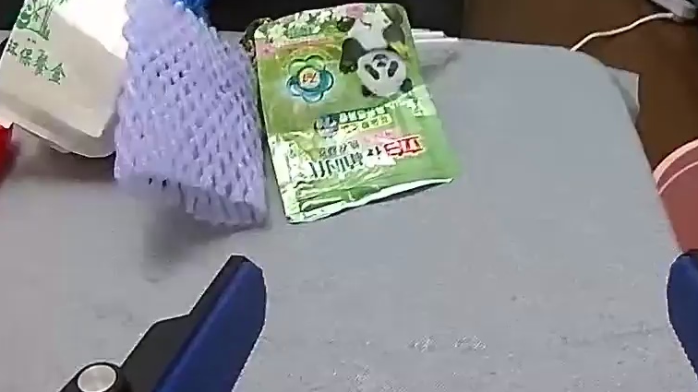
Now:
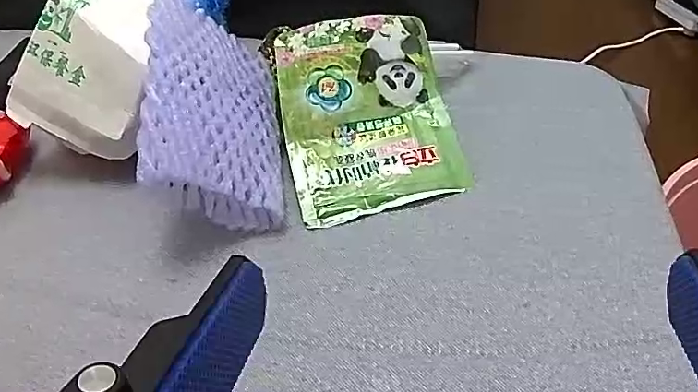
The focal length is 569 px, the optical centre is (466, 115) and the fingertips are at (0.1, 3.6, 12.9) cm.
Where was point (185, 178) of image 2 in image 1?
[164, 174]
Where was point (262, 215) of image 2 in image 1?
[244, 210]
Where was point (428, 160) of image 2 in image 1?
[413, 151]
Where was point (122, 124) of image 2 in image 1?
[103, 121]
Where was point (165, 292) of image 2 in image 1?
[148, 291]
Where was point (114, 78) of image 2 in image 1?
[95, 75]
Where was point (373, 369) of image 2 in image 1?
[358, 366]
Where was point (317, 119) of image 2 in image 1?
[298, 111]
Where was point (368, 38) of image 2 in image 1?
[349, 27]
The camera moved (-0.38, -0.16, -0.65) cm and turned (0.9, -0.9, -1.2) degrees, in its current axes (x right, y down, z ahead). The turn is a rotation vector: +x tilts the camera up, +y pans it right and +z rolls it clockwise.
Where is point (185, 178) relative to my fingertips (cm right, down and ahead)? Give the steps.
In image 1: (164, 174)
Lens distortion: too large to triangulate
Depth ≈ 23.3 cm
Right of the camera ≈ -12.7 cm
Down from the camera ≈ 2.9 cm
Offset = (right, down, depth) - fingertips = (-12.7, 2.9, 23.3) - (0.1, 3.6, 12.9) = (-12.8, -0.7, 10.4) cm
Between the fingers? no
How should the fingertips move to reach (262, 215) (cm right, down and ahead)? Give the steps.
In image 1: (244, 210)
Lens distortion: too large to triangulate
Depth ≈ 26.6 cm
Right of the camera ≈ -10.1 cm
Down from the camera ≈ 5.0 cm
Offset = (right, down, depth) - fingertips = (-10.1, 5.0, 26.6) - (0.1, 3.6, 12.9) = (-10.2, 1.4, 13.7) cm
Between the fingers? no
